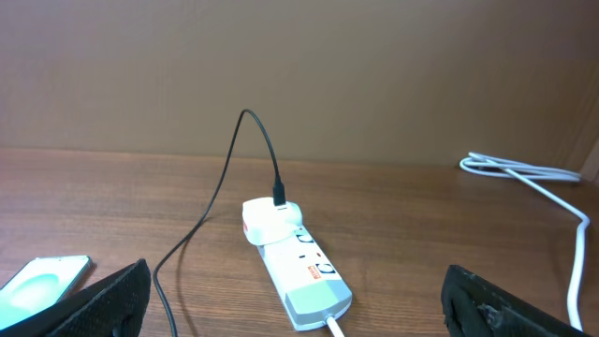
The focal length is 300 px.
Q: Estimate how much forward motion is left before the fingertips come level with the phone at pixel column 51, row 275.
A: Around 171 millimeters
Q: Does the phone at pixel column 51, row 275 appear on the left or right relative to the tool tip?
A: Left
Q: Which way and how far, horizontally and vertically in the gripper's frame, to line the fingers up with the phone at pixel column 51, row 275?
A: Left 264 millimeters, down 168 millimeters
